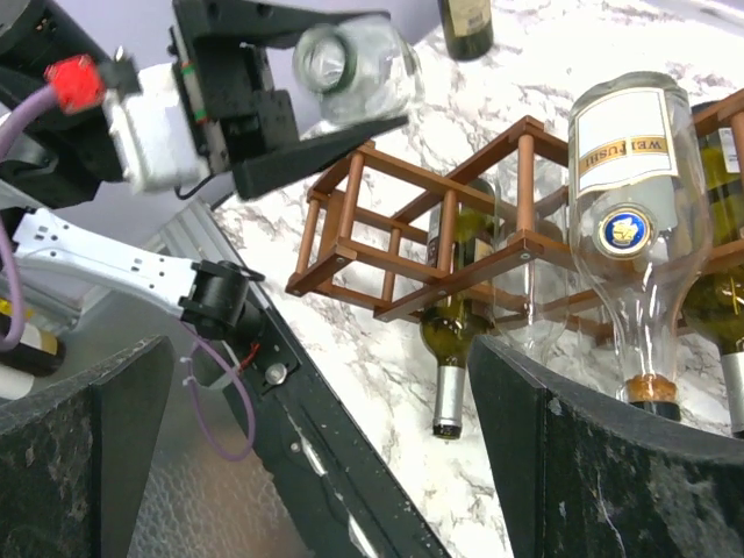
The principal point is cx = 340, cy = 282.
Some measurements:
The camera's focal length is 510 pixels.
Question: Please report the offset of the blue-and-gold round emblem from the fingertips as a signed x, y, z triple in mm along the camera axes x right, y down, z forward.
Answer: [191, -49, 177]

